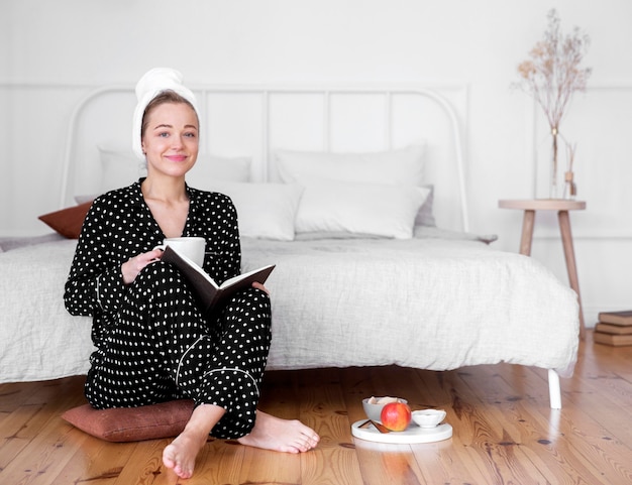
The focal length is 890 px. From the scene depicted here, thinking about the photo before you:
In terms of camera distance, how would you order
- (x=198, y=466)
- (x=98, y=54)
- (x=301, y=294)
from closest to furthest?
(x=198, y=466) < (x=301, y=294) < (x=98, y=54)

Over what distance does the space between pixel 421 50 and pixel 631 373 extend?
1804 millimetres

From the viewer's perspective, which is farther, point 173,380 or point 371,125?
point 371,125

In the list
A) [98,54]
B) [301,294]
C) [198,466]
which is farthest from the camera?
[98,54]

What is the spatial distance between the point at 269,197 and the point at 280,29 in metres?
1.04

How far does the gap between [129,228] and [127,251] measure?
6 centimetres

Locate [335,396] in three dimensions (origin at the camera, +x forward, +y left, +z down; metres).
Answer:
(2.72, -0.06, 0.47)

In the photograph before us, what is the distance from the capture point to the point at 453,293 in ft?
8.00

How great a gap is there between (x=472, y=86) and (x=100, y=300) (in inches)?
99.0

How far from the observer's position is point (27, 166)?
4086 mm

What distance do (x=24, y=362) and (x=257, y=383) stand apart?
73cm

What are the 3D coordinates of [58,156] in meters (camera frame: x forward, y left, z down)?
(4.09, 1.19, -0.40)

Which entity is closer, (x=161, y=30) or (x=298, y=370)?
(x=298, y=370)

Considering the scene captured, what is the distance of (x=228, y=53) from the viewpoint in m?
4.08

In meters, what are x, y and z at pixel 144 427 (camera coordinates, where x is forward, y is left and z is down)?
(2.14, 0.41, 0.45)

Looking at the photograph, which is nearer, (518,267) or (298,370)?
(518,267)

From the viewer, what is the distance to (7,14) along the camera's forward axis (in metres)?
4.01

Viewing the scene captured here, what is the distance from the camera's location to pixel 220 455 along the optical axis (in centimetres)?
204

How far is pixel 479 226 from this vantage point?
425 cm

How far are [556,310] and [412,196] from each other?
4.10 ft

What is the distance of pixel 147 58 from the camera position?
13.3 feet

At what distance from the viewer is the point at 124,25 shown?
4035mm

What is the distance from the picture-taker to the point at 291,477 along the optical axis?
6.15 feet
